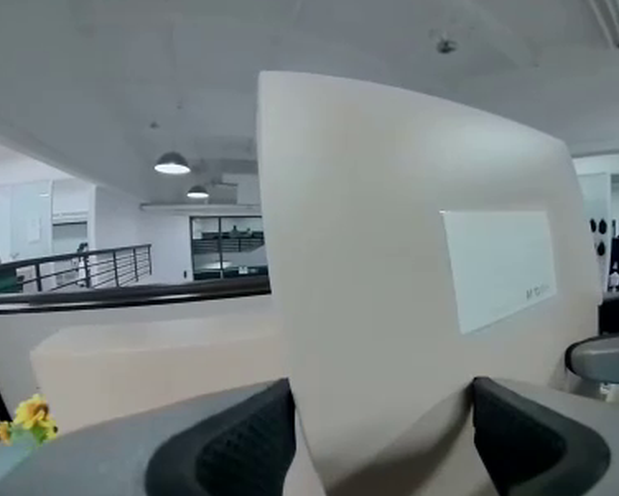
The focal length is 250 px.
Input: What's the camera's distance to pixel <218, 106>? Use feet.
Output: approx. 13.5 feet
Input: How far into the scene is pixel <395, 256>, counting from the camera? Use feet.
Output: approx. 0.3 feet
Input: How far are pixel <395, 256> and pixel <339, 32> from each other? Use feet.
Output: approx. 11.6 feet
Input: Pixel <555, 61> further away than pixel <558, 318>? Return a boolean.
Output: true
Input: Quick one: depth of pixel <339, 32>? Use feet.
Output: approx. 8.1 feet
